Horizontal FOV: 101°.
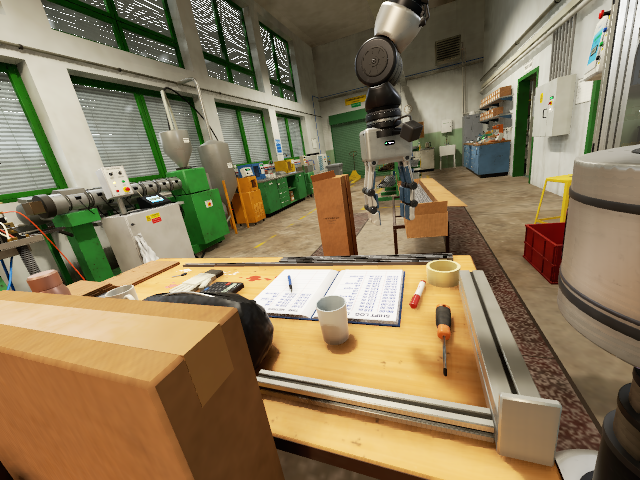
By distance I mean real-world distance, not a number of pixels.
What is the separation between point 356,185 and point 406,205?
955.4 centimetres

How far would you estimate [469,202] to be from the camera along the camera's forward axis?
4841 mm

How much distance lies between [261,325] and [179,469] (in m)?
0.328

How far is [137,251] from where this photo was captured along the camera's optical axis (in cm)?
296.7

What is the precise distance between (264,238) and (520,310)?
12.111ft

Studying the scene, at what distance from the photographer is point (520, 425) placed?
1.072ft

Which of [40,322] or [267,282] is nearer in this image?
[40,322]

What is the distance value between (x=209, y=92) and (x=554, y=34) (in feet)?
20.361

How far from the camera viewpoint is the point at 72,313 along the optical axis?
0.357 meters

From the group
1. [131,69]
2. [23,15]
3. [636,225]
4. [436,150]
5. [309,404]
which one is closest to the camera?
[636,225]

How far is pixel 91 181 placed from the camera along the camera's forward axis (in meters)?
3.597

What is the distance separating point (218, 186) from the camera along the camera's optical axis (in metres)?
5.009

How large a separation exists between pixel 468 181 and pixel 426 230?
6.157m

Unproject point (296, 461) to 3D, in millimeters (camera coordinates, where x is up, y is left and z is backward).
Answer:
(-927, 98, -1117)

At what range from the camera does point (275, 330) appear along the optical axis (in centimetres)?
69.3

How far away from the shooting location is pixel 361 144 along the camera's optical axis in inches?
19.96

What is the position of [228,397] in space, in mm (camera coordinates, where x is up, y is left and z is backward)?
(-169, 98, -287)

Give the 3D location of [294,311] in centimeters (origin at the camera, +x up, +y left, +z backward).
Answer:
(-19.9, 7.1, -74.4)

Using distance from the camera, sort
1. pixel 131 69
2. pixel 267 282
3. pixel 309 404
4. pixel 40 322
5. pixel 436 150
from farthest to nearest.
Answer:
1. pixel 436 150
2. pixel 131 69
3. pixel 267 282
4. pixel 309 404
5. pixel 40 322

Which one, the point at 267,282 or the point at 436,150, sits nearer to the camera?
the point at 267,282

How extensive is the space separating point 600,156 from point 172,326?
2.077 ft

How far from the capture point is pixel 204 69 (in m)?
5.541

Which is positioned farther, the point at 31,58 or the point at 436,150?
the point at 436,150
